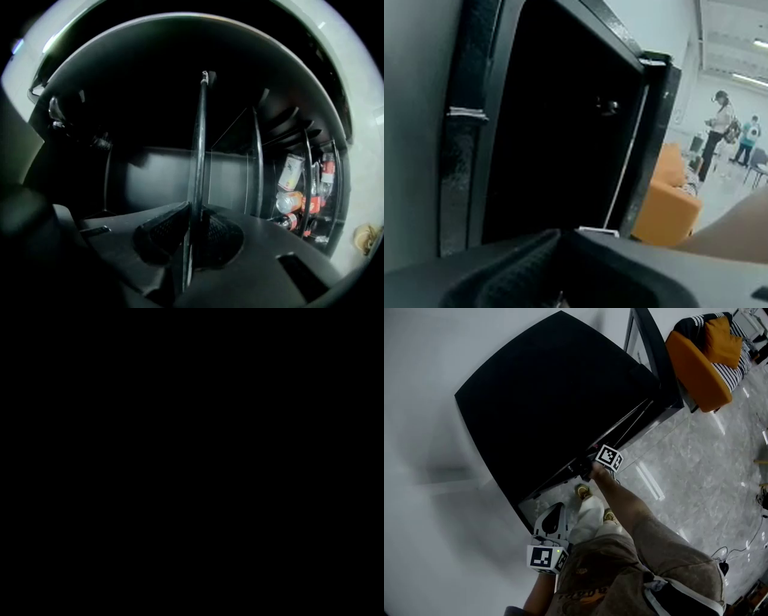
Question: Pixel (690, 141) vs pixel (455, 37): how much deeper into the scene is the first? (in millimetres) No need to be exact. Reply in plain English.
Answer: Close to 2829 mm.

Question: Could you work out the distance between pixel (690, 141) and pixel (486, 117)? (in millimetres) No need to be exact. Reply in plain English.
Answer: Just about 3282 mm.

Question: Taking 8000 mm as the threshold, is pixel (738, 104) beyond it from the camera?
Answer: no

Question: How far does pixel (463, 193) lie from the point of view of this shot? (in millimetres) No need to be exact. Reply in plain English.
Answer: 111 mm from the camera.

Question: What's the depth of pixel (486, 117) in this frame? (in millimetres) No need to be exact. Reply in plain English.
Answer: Pixel (486, 117) sits about 105 mm away.

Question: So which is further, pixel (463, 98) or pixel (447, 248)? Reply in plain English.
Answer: Probably pixel (447, 248).

